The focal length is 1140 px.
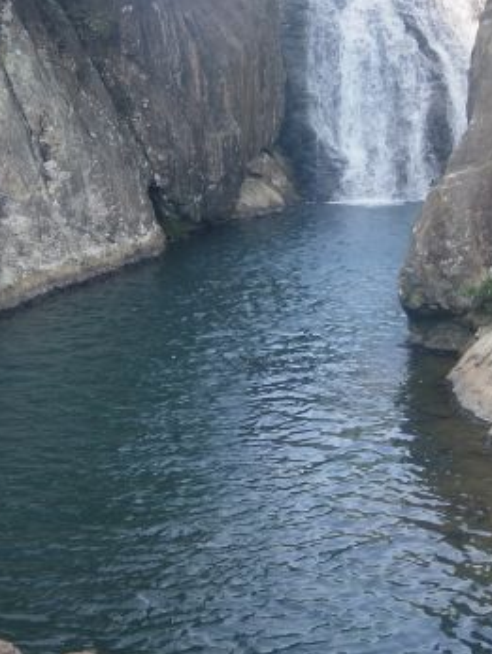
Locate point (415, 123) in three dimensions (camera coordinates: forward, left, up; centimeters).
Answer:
(4592, -692, 830)

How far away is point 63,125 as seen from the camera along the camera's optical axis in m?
31.5

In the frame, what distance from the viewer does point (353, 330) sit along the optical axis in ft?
80.4

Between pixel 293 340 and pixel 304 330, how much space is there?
859 millimetres

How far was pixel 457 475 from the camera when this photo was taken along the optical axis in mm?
16255

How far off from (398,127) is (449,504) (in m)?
32.7

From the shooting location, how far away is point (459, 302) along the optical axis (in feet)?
69.6

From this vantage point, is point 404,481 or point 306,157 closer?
point 404,481

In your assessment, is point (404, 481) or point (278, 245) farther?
point (278, 245)

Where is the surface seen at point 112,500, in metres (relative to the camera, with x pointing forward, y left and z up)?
(16.00, 1.86, -2.39)

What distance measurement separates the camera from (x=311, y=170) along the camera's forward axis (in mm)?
47399

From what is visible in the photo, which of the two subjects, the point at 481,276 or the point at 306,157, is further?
the point at 306,157

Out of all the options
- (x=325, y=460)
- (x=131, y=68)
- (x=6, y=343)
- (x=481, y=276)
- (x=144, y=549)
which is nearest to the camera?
(x=144, y=549)

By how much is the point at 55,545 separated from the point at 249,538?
8.04 feet

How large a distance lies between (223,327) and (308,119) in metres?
24.6

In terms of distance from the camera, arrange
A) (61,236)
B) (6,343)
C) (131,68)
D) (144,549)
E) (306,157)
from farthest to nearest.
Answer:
(306,157), (131,68), (61,236), (6,343), (144,549)

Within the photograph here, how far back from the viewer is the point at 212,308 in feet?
90.5

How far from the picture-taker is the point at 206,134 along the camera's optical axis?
4014 cm

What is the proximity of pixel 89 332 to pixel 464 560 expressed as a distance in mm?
13600

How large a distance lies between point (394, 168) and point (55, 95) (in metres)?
18.2

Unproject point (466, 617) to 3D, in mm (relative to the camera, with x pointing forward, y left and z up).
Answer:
(12372, -2331, -3055)

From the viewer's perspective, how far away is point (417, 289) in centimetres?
2201

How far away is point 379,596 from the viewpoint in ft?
42.6
